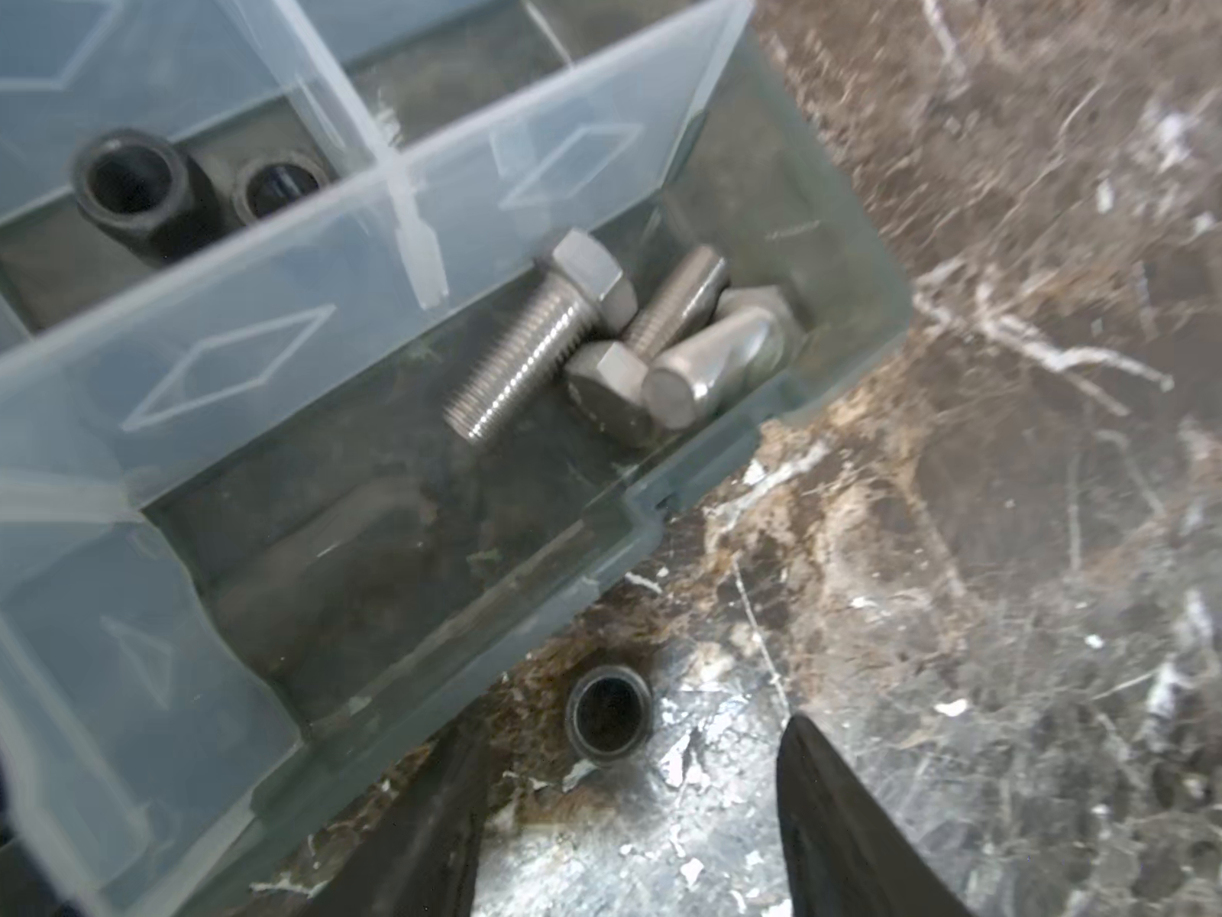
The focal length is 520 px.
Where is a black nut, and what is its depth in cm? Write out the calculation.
Position in the image: (145, 192)
Edge pixels: (117, 241), (180, 151)
Apparent span = √((180 - 117)² + (241 - 151)²) = 110 px
Real span ≈ 2.2 cm
Depth = focal length × real span / apparent span = 520 × 2.2 / 110 = 10.4 cm
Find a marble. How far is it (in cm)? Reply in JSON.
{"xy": [1042, 568], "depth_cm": 16.1}
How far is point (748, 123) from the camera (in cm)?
11.2
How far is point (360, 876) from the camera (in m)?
0.061
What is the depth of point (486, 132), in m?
0.080
